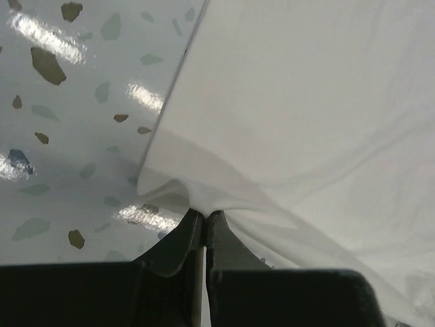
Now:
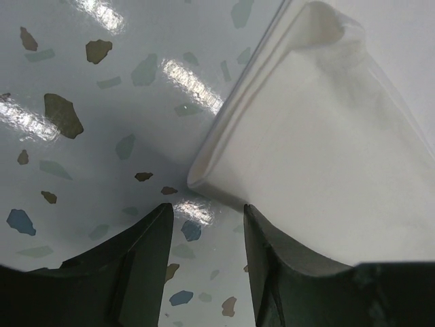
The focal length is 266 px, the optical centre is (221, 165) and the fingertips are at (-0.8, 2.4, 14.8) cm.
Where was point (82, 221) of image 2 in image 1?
[72, 159]
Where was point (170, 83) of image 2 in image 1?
[134, 36]
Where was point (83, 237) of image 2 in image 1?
[75, 175]
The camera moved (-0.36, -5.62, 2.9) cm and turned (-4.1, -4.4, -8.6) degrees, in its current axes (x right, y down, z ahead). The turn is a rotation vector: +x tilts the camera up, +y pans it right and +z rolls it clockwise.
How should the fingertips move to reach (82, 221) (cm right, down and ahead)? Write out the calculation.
Same point in image 1: (72, 159)
Lens distortion: small
Corrected for the turn = (72, 159) rotated by (4.1, 4.4, 8.6) degrees = (101, 120)
Parallax in y = 120 − 221 = -101 px
Pixels from centre = 120 − 165 = -45 px
Depth = (focal length × move down − pixels from centre × move ahead) ÷ parallax = (266 × (-5.62) − (-45) × 2.9) ÷ (-101) = (-1494.92 − (-130.5)) ÷ (-101) = -1364.42 ÷ (-101) = 13.5 cm
Right of the camera ≈ -7.2 cm
Down from the camera ≈ 2.8 cm
Offset = (right, down, depth) − fingertips = (-7.2, 2.8, 13.5) − (-0.8, 2.4, 14.8) = (-6.4, 0.4, -1.3) cm
Between the fingers? no
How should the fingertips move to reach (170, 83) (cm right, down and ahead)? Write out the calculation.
Same point in image 1: (134, 36)
Lens distortion: small
Corrected for the turn = (134, 36) rotated by (4.1, 4.4, 8.6) degrees = (175, 4)
Parallax in y = 4 − 83 = -79 px
Pixels from centre = 4 − 165 = -161 px
Depth = (focal length × move down − pixels from centre × move ahead) ÷ parallax = (266 × (-5.62) − (-161) × 2.9) ÷ (-79) = (-1494.92 − (-466.9)) ÷ (-79) = -1028.02 ÷ (-79) = 13.0 cm
Right of the camera = (x − centre x) × depth ÷ focal length = (170 − 221) × 13.0 ÷ 266 = -2.5 cm
Down from the camera = (y − centre y) × depth ÷ focal length = (83 − 165) × 13.0 ÷ 266 = -4.0 cm
Offset = (right, down, depth) − fingertips = (-2.5, -4.0, 13.0) − (-0.8, 2.4, 14.8) = (-1.7, -6.4, -1.8) cm
Between the fingers? no
